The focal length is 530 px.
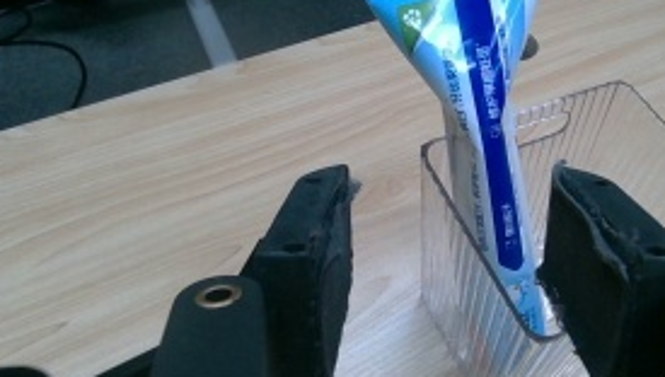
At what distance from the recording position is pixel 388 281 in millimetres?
304

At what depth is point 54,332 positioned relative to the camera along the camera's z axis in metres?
0.301

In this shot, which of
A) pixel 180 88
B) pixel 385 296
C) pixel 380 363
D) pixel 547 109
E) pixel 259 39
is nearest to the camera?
pixel 547 109

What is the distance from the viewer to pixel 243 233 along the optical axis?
33.3 cm

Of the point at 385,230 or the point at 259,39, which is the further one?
the point at 259,39

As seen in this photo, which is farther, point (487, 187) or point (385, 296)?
point (385, 296)

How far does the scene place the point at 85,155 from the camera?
0.383 meters

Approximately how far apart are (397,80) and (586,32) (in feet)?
0.613

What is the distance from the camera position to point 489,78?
0.568 ft

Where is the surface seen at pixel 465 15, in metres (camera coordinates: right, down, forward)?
(0.044, -0.057, 0.169)

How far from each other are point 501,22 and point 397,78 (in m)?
0.250

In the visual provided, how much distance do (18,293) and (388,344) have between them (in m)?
0.209

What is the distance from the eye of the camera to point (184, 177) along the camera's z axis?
0.366m

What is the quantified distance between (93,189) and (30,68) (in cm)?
135.0

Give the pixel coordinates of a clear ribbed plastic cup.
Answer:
(492, 341)

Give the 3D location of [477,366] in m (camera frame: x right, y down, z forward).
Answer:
(0.066, 0.081, 0.235)

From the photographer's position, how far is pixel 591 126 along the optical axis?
0.242 meters

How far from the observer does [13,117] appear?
1.388 meters
